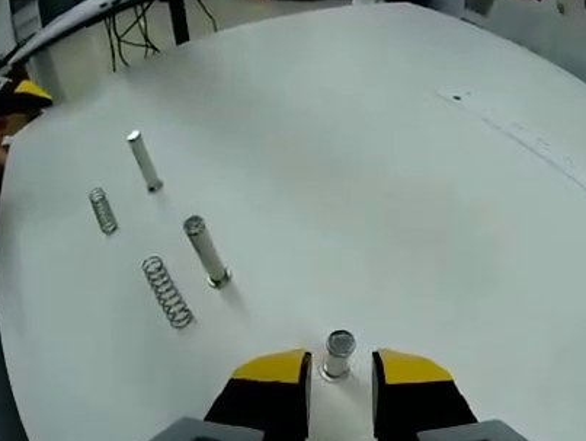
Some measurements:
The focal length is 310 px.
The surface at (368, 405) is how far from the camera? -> It's roughly 14.5 cm from the lens.
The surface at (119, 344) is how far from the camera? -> It's roughly 17.1 cm from the lens.
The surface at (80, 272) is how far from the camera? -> It's roughly 20.7 cm from the lens.
